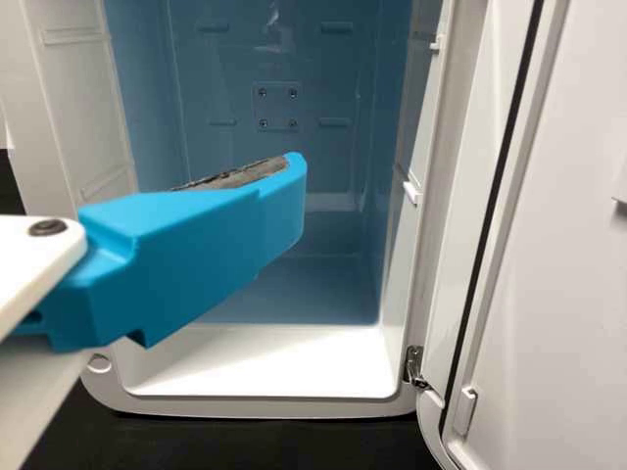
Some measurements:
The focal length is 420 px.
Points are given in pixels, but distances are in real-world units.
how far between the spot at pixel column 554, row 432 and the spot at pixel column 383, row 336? The spot at pixel column 554, row 432 and the spot at pixel column 383, row 336 sit about 17.1 centimetres from each other.
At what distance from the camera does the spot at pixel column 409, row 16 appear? From where the picture was taken, the spot at pixel column 409, row 16 is about 29.4 centimetres away.
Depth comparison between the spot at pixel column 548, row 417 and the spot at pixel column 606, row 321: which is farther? Out of the spot at pixel column 548, row 417 and the spot at pixel column 606, row 321, the one further from the camera is the spot at pixel column 548, row 417.
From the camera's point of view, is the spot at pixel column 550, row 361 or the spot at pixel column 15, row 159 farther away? Of the spot at pixel column 15, row 159 and the spot at pixel column 550, row 361, the camera is farther from the spot at pixel column 15, row 159.
